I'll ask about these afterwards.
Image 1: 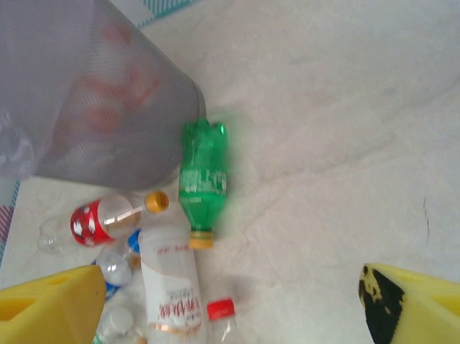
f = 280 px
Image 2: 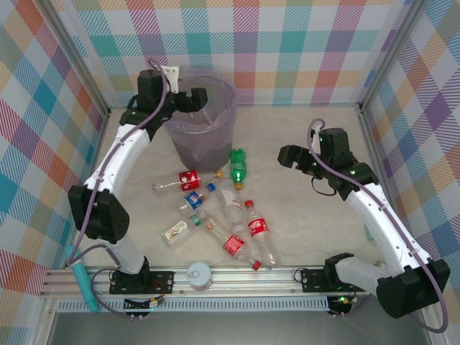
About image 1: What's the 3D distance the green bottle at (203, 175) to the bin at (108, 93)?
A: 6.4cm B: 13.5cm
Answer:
B
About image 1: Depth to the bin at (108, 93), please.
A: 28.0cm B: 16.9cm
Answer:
A
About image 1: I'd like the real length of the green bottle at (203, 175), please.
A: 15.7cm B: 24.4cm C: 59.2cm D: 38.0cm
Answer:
A
